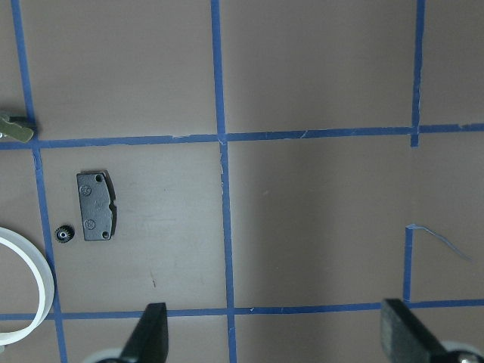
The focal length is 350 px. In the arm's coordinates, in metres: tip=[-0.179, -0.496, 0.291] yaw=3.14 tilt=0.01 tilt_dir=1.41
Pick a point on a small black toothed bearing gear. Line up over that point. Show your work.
Small black toothed bearing gear: at (64, 234)
Where the gripper would land: (255, 198)
Error right in the image ~ -0.253 m
Error up in the image ~ -0.042 m
Image right, in the arm's axes = (cos(yaw), sin(yaw)) = (cos(3.14), sin(3.14)) = (-1.000, 0.002)
Image up, in the arm's axes = (-sin(yaw), cos(yaw)) = (-0.002, -1.000)
Move = error right * image right + error up * image up = -0.253 * (-1.000, 0.002) + (-0.042) * (-0.002, -1.000) = (0.253, 0.041) m
New position = tip + move = (-0.179, -0.496) + (0.253, 0.041) = (0.074, -0.455) m
Length of the move = sqrt(0.253**2 + 0.041**2) = 0.256 m
Already lined up (within 0.02 m)? 0.256 >= 0.02, so no
